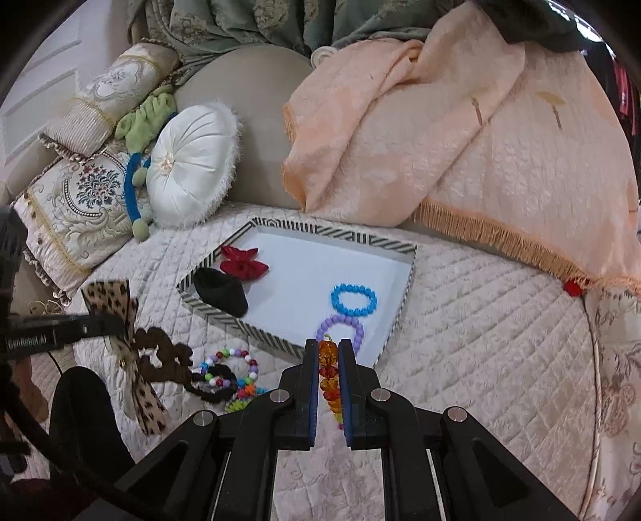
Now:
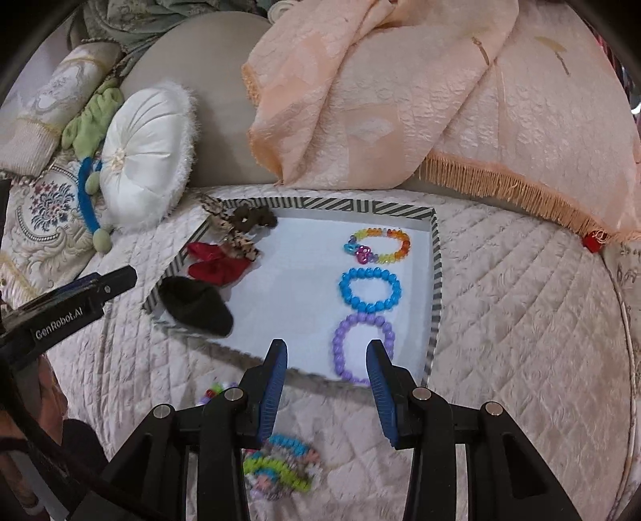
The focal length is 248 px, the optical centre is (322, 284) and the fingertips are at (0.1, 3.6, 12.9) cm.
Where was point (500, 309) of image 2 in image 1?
[458, 329]
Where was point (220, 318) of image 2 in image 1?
[237, 304]
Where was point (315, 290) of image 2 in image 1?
[312, 294]
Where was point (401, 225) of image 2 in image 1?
[389, 256]
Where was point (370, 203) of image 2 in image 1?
[367, 237]
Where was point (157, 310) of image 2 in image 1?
[188, 291]
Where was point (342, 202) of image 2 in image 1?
[346, 233]
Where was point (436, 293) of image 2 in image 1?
[399, 307]
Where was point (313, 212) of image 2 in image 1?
[323, 238]
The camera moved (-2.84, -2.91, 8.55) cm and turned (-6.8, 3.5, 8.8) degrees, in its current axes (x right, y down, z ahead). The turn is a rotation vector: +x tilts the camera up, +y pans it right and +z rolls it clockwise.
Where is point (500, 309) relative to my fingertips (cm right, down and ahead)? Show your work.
Match in image 1: (458, 329)
Lens distortion: too large to triangulate
Depth ≈ 21.8 cm
Right of the camera ≈ 19.5 cm
Down from the camera ≈ 2.7 cm
From the fingertips = (right, down, depth) - fingertips = (19.5, 2.7, 21.8) - (0.1, 3.6, 12.9) = (19.4, -0.9, 8.9) cm
Between the fingers? no
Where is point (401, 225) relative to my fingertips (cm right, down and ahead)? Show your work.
Match in image 1: (389, 256)
Lens distortion: small
Without the rotation = (389, 256) rotated by (6.8, -3.5, -8.8) degrees = (367, 217)
Disparity in x = 367 - 401 = -34 px
Pixels from centre = 367 - 322 = 45 px
Depth = (focal length * move right - pixels from centre * move ahead) / disparity = (248 * (-2.84) - 45 * 8.55) / (-34) = (-704.32 - 384.75) / (-34) = -1089.07 / (-34) = 32.0 cm
Right of the camera ≈ 10.9 cm
Down from the camera ≈ -8.1 cm
From the fingertips = (right, down, depth) - fingertips = (10.9, -8.1, 32.0) - (0.1, 3.6, 12.9) = (10.8, -11.7, 19.1) cm
Between the fingers? no
